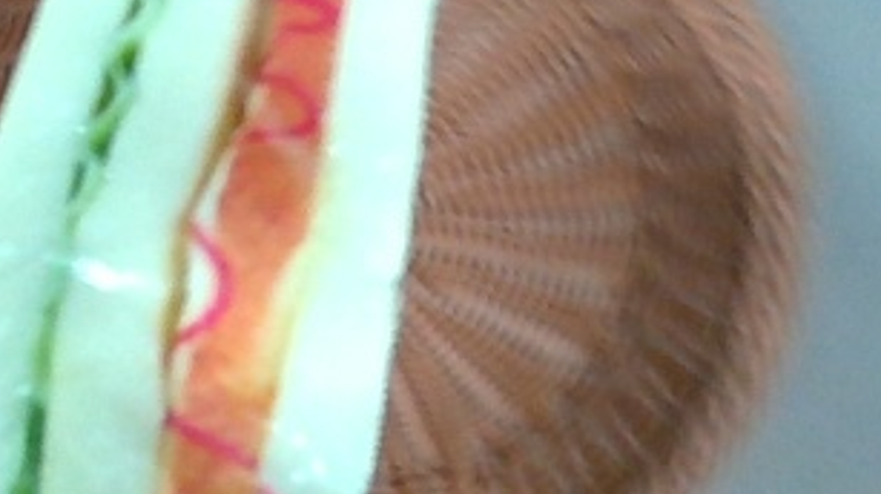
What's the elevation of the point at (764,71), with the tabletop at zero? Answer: approximately 5.8 centimetres
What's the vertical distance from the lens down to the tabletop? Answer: approximately 37.4 centimetres
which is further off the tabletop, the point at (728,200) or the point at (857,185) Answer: the point at (728,200)
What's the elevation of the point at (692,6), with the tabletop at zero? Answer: approximately 5.8 centimetres
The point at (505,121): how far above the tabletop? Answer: approximately 1.6 centimetres
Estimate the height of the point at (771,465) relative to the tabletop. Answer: approximately 0.0 centimetres
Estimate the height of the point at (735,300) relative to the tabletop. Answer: approximately 5.0 centimetres
